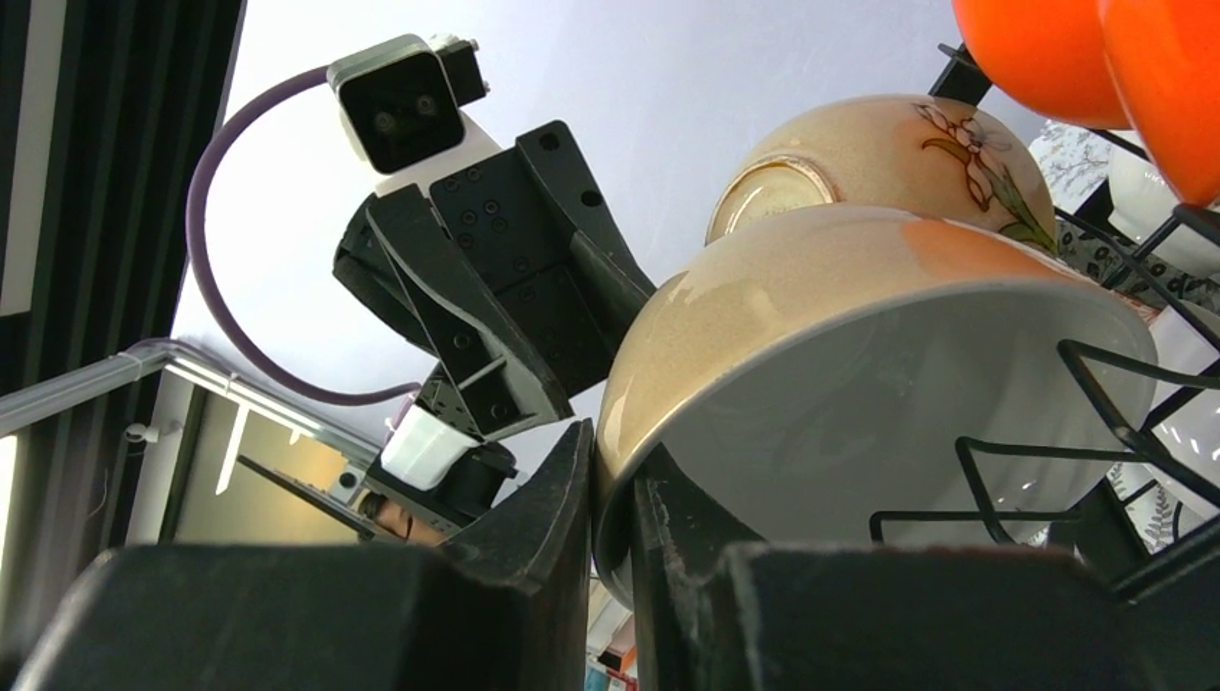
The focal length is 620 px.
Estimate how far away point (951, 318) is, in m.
0.147
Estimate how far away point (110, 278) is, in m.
2.033
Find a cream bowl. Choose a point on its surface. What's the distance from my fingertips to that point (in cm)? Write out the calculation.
Where the fingertips would meet: pixel (612, 429), depth ~ 14.9 cm
Cream bowl: pixel (819, 301), depth ~ 9.6 cm
Ahead = object depth - fingertip depth = 9.6 - 14.9 = -5.3 cm
Right of the fingertips ~ 3.2 cm
Down from the fingertips ~ -2.6 cm
Distance = sqrt(ahead**2 + right**2 + down**2) = sqrt((-5.3)**2 + 3.2**2 + (-2.6)**2) = 6.7 cm
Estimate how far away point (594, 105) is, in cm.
75.7
